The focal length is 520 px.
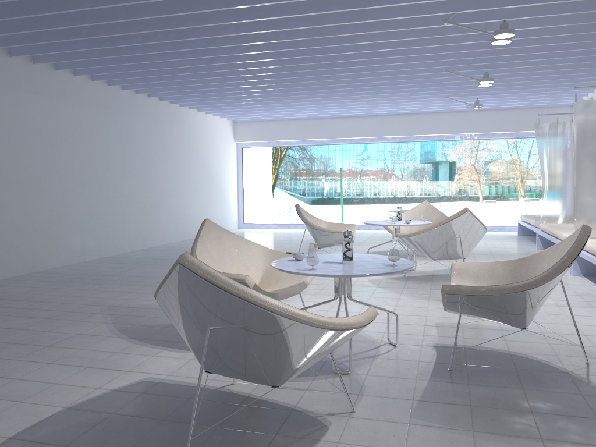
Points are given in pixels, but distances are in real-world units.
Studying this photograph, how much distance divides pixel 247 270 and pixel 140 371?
45.3 inches

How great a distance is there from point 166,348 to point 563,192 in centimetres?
648

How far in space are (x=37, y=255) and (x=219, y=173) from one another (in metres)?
5.33

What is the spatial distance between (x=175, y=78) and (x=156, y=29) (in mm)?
2317

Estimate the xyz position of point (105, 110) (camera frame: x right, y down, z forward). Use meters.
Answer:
(-2.75, -1.62, 7.38)

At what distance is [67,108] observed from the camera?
21.8 ft

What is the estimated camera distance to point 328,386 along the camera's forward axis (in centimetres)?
252

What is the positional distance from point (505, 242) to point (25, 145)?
724cm

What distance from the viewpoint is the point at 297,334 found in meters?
1.82

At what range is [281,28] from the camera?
486 centimetres

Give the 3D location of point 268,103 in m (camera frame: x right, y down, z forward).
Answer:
(-0.54, -2.16, 9.33)

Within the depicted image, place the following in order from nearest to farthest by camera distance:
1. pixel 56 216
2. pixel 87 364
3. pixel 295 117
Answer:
pixel 87 364
pixel 56 216
pixel 295 117

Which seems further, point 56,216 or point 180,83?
point 180,83

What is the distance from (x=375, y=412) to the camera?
2234 millimetres

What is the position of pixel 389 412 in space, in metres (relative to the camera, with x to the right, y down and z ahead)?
(0.39, 0.82, 2.23)

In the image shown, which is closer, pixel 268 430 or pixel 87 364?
pixel 268 430

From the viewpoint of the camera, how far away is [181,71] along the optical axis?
6.71 metres

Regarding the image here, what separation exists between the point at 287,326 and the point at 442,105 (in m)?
8.90

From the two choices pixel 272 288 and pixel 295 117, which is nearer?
pixel 272 288

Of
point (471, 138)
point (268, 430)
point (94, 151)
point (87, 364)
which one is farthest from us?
point (471, 138)

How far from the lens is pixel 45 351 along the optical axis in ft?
10.2

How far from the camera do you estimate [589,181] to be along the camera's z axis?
5.42 metres

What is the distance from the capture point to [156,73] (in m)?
6.80
